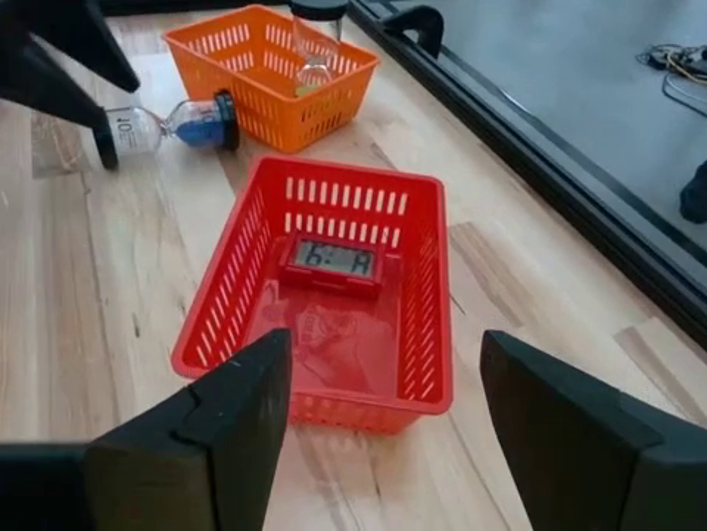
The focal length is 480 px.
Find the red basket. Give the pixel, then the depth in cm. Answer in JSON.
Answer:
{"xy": [224, 332], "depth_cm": 23.5}

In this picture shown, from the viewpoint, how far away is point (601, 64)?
2867 millimetres

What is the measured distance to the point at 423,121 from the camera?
44.7 cm

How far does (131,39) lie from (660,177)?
223.9 cm

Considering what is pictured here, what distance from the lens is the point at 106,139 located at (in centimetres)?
33.5

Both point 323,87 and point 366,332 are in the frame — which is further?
point 323,87

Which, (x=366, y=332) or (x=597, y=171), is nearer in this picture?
(x=366, y=332)

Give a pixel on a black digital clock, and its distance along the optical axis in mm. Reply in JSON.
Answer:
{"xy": [335, 264], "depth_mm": 291}

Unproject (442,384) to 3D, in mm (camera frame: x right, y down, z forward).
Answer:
(36, 48, 193)

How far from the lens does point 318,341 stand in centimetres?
26.7

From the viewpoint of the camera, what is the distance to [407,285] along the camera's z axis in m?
0.29

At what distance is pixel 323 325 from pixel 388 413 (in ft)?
0.27

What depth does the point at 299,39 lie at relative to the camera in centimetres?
37.3

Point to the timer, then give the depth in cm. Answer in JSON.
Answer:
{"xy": [173, 129], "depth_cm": 37.2}

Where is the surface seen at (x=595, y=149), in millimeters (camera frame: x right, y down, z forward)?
(1111, -531, 2211)

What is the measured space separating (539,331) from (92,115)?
0.30 meters

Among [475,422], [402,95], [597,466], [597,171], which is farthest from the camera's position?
[597,171]

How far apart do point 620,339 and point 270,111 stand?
0.29 m

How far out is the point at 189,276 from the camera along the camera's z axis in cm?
29.1

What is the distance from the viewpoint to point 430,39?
560 mm
